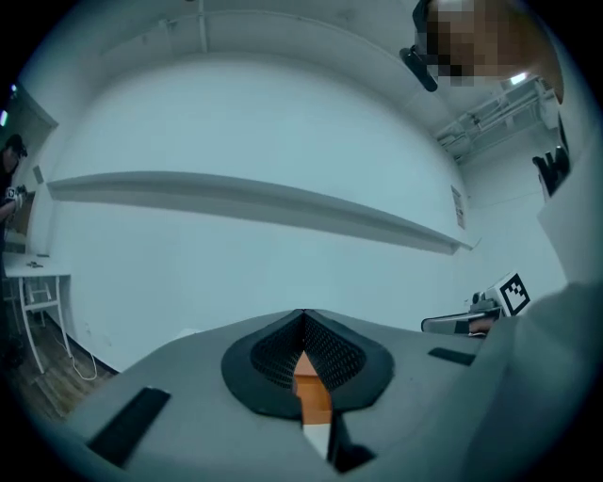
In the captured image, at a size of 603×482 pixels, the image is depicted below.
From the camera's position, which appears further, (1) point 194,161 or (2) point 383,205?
(2) point 383,205

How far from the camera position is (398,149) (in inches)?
39.47

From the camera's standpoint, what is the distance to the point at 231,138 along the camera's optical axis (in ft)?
1.995

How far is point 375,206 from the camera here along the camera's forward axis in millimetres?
811

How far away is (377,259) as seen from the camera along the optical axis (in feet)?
3.137

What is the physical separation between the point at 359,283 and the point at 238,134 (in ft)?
3.795

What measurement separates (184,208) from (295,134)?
76.6cm

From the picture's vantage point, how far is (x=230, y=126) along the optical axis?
613 mm

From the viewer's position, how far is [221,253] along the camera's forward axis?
27.08 inches

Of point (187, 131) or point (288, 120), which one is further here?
point (288, 120)

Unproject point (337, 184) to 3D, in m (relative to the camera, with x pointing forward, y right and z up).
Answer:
(0.749, 0.189, 0.308)

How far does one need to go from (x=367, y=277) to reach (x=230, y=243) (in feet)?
2.919

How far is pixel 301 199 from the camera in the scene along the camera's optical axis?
0.797m

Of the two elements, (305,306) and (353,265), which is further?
(353,265)

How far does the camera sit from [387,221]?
1.005 m

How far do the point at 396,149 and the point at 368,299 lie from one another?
1.271 metres

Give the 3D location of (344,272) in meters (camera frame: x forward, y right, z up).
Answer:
(0.869, 0.257, -0.205)

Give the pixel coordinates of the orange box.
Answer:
(311,388)
